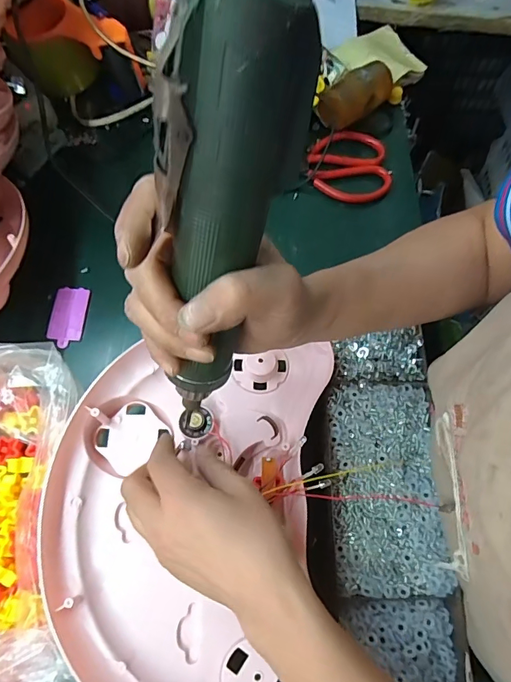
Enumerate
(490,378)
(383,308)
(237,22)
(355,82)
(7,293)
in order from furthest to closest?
(355,82), (7,293), (383,308), (490,378), (237,22)

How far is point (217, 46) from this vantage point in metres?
0.141

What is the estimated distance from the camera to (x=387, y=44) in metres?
0.631

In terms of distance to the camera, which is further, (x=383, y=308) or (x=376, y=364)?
(x=376, y=364)

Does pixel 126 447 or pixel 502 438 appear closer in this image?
pixel 502 438

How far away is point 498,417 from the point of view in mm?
216

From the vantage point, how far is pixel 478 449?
0.738 feet

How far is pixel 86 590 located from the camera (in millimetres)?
303

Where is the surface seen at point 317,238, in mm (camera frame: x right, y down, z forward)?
(78, -120, 529)

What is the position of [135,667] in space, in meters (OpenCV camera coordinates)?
(-0.088, 0.242, 0.285)

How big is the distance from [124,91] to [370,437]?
21.03 inches

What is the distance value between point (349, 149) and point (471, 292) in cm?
30.7

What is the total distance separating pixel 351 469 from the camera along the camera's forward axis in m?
0.359

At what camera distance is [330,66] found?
1.856 feet

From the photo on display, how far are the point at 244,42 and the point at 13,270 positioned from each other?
35.6 centimetres

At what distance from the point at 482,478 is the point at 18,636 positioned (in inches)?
12.85

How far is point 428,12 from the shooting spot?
0.641 metres

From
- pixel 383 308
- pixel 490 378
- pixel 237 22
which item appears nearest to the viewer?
pixel 237 22

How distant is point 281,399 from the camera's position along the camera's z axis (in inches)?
15.18

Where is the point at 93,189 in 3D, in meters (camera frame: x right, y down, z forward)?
(-0.179, -0.164, 0.501)

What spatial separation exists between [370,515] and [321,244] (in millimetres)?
323

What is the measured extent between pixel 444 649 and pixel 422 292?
28.7 cm

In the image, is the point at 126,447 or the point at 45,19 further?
the point at 45,19
